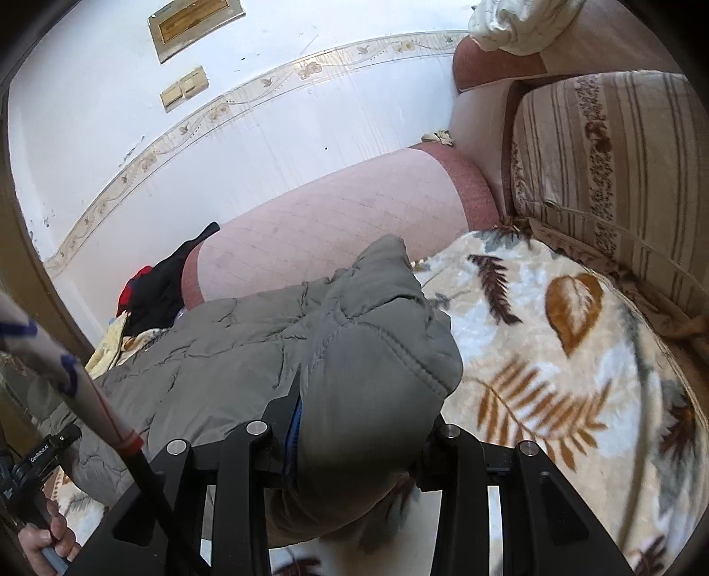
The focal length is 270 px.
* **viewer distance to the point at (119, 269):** 31.2 inches
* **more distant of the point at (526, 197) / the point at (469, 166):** The point at (469, 166)
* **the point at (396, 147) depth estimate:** 28.1 inches
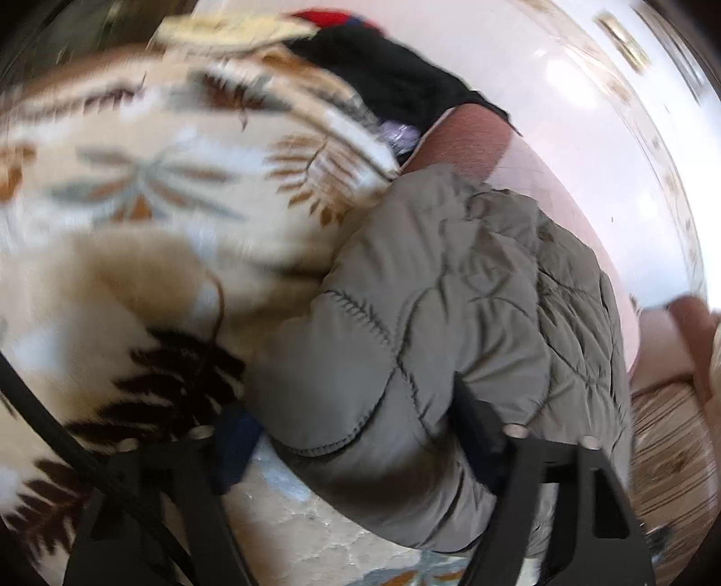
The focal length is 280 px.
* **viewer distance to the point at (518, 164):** 13.4 inches
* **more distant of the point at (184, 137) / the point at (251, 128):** The point at (251, 128)
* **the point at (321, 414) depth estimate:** 3.2 inches
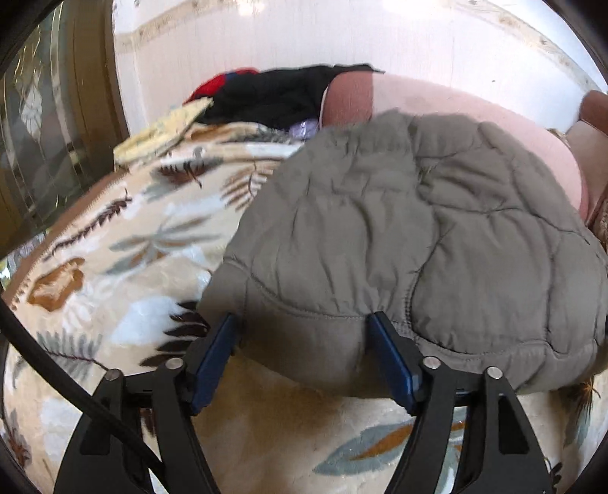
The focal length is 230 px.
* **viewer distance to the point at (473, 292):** 3.8 inches
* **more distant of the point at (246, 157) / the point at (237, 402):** The point at (246, 157)
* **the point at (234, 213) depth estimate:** 11.7 inches
